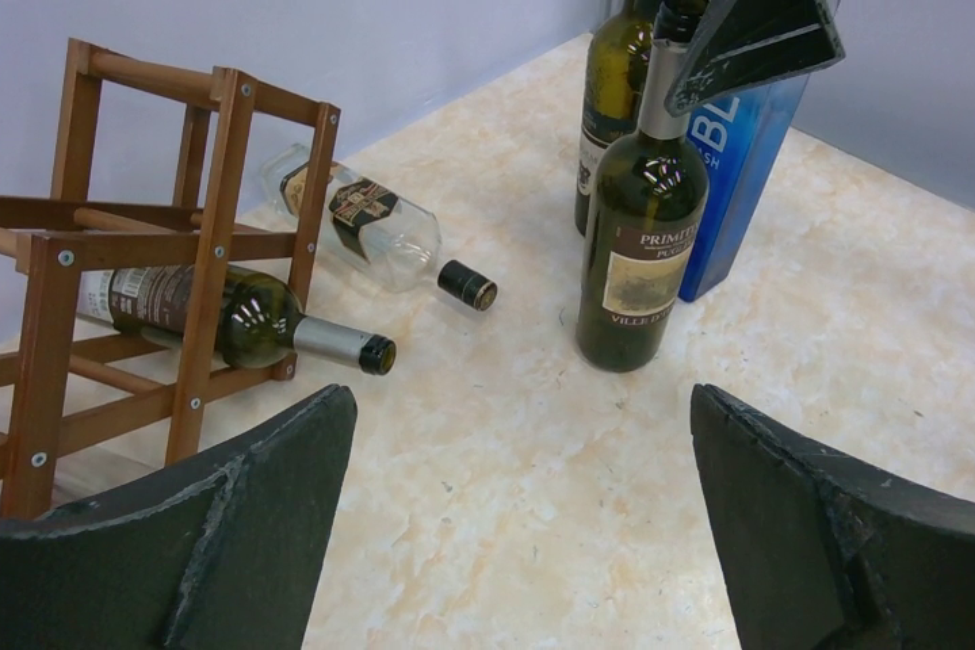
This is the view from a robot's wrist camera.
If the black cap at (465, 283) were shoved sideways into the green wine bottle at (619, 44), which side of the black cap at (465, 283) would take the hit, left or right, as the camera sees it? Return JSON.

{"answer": "right"}

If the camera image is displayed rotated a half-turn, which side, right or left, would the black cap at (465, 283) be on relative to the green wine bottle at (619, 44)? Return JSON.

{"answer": "right"}

